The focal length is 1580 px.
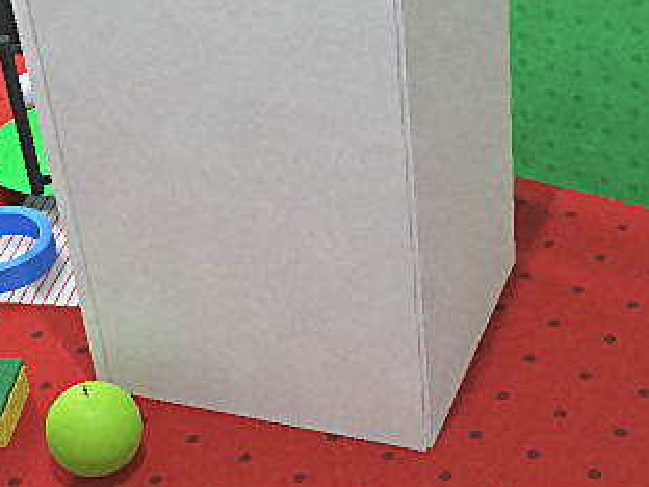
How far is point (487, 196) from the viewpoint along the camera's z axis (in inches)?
47.91

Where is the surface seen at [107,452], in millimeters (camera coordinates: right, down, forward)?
(-155, 150, 1141)

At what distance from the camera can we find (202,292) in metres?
1.149

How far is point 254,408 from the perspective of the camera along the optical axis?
120.3cm

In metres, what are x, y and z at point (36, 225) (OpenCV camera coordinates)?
(-0.255, -0.016, 1.409)

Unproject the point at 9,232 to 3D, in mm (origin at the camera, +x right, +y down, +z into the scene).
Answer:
(-284, -10, 1433)

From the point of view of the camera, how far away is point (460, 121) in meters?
1.113

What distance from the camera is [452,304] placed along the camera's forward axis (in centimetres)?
116.3

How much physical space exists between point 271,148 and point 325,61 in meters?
0.085

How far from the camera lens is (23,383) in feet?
4.083

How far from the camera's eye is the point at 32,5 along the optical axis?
3.436ft

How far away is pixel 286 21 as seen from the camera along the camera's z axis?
982mm

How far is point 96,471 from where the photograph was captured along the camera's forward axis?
1150mm
